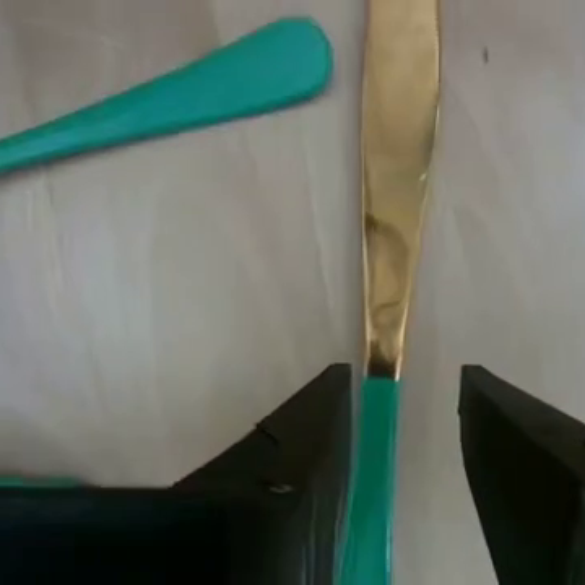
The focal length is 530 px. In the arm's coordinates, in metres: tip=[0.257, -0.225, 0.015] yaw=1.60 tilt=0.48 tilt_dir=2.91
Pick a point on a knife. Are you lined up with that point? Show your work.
Knife: pixel (395, 212)
Spot straight below the gripper: (373, 385)
Gap right in the image: about 0.005 m
Gap up in the image: about 0.042 m
Image right, in the arm's axes = (cos(yaw), sin(yaw)) = (cos(1.60), sin(1.60)) = (-0.029, 1.000)
Image up, in the arm's axes = (-sin(yaw), cos(yaw)) = (-1.000, -0.029)
Move = gap right * image right + gap up * image up = 0.005 * (-0.029, 1.000) + 0.042 * (-1.000, -0.029) = (-0.042, 0.004) m
New position = tip + move = (0.257, -0.225) + (-0.042, 0.004) = (0.215, -0.221) m
Length of the move = sqrt((-0.042)^2 + 0.004^2) = 0.042 m
Lined up (within 0.02 m)? 0.042 >= 0.02, so no
